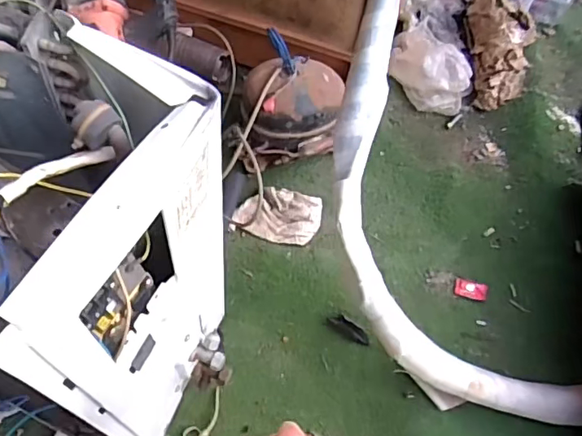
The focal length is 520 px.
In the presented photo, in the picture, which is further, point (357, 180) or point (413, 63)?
point (413, 63)

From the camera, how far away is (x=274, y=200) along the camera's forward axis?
92.9 centimetres

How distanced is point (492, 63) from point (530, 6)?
12.74 inches

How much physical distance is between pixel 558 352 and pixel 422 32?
2.497 ft

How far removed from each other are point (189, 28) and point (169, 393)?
0.763 meters

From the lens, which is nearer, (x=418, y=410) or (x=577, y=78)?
(x=418, y=410)

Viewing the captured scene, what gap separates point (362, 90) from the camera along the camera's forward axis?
647 mm

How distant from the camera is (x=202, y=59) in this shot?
94.8 cm

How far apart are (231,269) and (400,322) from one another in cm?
30.0

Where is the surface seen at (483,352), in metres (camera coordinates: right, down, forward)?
(0.295, 0.207, 0.828)

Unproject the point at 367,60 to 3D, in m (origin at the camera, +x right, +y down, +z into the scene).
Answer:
(0.092, -0.191, 0.642)

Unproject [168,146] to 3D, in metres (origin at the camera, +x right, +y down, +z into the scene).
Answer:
(-0.083, -0.048, 0.347)

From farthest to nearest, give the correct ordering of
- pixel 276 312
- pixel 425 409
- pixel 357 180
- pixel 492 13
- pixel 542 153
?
pixel 492 13 > pixel 542 153 > pixel 276 312 > pixel 425 409 > pixel 357 180

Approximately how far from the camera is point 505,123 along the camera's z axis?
1.114m

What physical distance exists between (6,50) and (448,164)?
84.7 centimetres

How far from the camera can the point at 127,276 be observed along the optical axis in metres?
0.417

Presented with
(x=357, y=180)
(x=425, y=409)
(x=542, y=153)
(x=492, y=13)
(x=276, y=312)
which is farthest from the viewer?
(x=492, y=13)

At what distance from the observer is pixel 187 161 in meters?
0.368

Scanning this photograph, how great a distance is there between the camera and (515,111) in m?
1.127

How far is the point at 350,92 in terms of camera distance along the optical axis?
656mm

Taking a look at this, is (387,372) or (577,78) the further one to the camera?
(577,78)

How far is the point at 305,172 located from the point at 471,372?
44.3 centimetres

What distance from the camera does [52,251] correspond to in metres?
0.283
